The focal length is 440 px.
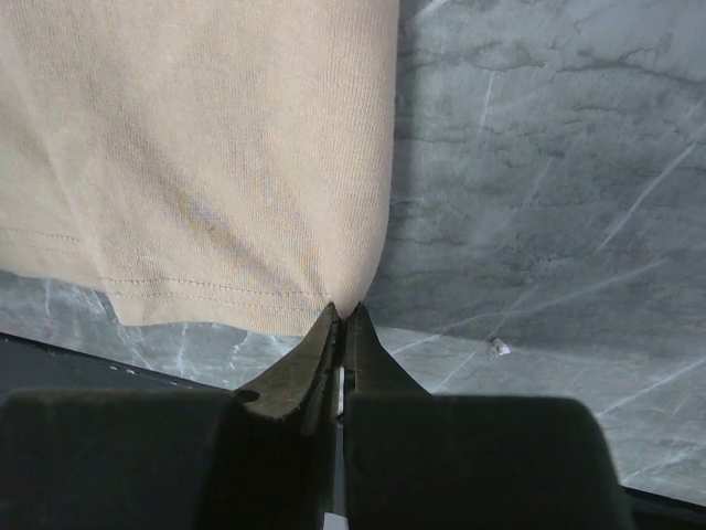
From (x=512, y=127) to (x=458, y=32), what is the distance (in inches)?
0.93

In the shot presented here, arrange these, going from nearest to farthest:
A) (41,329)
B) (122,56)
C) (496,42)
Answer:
(496,42)
(122,56)
(41,329)

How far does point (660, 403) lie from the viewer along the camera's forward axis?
141mm

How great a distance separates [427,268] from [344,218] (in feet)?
0.10

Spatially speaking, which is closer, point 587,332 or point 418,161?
point 418,161

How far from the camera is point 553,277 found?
12.0cm

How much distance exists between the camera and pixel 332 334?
11.5cm

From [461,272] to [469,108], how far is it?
49 mm

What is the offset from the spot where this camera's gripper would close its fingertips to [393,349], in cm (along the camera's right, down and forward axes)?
(1.7, 1.3, 1.1)

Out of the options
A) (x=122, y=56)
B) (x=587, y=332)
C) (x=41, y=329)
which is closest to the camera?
(x=122, y=56)

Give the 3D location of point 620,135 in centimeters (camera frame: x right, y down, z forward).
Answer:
(5.5, -2.7, 9.1)

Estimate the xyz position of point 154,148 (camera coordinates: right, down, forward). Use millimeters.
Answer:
(-59, -33, 123)

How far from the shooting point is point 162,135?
11.9 centimetres

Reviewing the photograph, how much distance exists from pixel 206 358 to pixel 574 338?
0.511 feet

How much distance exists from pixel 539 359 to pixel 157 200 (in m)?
0.13

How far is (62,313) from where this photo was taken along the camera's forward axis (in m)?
0.21

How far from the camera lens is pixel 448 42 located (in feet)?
0.29

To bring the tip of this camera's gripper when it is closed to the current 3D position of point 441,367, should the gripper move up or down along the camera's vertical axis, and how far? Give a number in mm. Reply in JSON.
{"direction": "down", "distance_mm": 20}

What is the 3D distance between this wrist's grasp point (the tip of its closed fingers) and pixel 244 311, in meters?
0.04

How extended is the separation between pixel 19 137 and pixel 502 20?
141 millimetres

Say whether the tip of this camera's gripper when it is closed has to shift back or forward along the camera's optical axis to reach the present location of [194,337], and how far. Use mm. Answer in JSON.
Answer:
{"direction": "forward", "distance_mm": 43}

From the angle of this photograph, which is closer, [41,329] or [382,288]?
[382,288]

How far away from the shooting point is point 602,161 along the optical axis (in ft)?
0.31

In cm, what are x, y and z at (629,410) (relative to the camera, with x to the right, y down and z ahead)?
(9.1, 5.0, 14.7)

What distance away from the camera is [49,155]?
13.1cm

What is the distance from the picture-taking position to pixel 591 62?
8.4 centimetres
